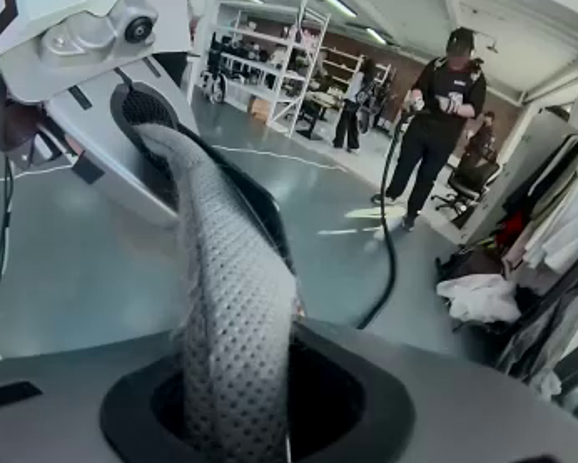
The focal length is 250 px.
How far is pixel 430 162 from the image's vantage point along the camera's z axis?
1871 millimetres

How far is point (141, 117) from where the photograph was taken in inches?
5.15

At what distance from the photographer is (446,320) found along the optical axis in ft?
4.935

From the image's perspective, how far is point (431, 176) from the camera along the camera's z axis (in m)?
1.928

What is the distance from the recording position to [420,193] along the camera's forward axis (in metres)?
2.035

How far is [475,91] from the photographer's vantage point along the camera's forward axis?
140.6cm

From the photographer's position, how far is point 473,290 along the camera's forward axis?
1507mm
